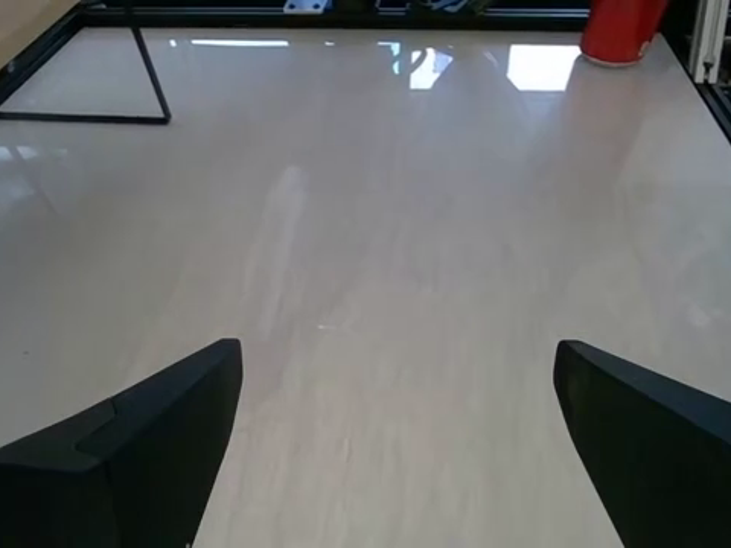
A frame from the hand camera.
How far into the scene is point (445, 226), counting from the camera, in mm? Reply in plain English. Point (445, 226) appears at a camera distance of 383 mm.
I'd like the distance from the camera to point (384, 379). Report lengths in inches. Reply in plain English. The range from the camera to point (384, 379) is 11.7 in.
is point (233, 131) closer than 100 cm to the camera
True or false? true
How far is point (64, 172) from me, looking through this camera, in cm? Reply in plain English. The distance from the camera to point (64, 172) is 43.1 cm.
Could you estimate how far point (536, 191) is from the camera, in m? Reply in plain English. In this image, the depth of point (536, 191) is roughly 0.408 m.
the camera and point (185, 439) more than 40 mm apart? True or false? true
